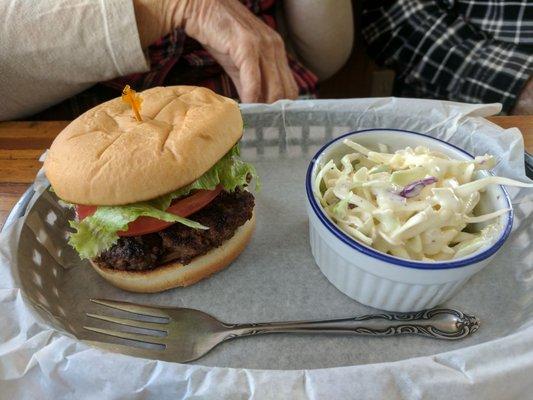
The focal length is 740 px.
Depth of the shredded cabbage seen at column 408, row 201 from the viewer? Answer in cm. -> 34.9
what depth is the top bun seen at column 142, row 146 at
Answer in cm. -> 34.9
Quick one: depth of the hamburger? Answer in cm. -> 34.3
Find the distance between the bottom bun seen at column 177, row 269 and the camera. Answer in cm. -> 36.9
How far does the surface at column 10, row 40 lie from the point of view of this shot? Answer in cm. -> 41.8
